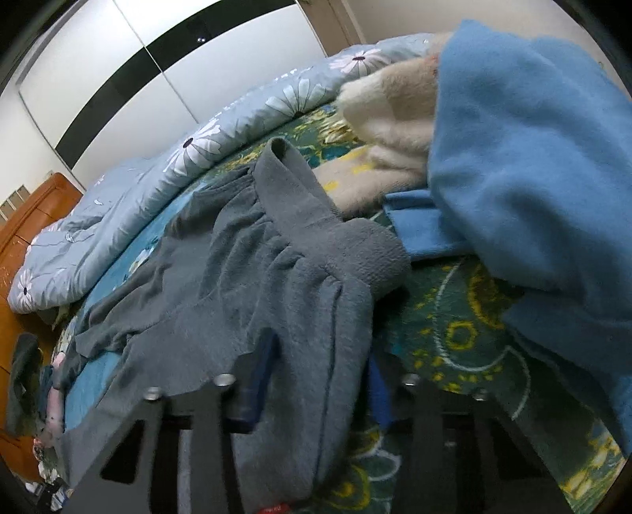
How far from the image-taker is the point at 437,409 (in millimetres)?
58

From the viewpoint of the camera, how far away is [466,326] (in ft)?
0.359

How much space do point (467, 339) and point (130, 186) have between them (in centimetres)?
99.4

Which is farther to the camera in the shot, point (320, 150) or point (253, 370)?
point (320, 150)

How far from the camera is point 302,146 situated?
0.329 m

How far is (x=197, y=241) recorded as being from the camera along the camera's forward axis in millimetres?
267

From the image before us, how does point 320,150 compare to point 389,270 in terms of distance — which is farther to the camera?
point 320,150

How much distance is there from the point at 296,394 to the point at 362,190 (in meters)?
0.156

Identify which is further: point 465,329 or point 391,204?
point 391,204

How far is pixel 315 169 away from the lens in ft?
0.803

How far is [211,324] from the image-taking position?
171mm

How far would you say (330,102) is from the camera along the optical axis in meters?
0.426

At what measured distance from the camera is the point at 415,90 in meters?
0.132

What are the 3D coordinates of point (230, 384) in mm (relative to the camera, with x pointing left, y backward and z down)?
(29, -74, 38)

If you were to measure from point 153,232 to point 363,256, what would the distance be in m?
0.495

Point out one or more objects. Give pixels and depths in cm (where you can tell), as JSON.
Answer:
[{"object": "gathered ribbed band", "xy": [356, 249]}, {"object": "wooden headboard", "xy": [24, 225]}, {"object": "blue fleece garment", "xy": [533, 158]}, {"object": "pale floral quilt", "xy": [178, 166], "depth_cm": 44.6}]

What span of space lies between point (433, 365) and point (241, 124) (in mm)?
520

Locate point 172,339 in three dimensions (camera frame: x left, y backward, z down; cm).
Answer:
(12.5, -18.1, 5.8)
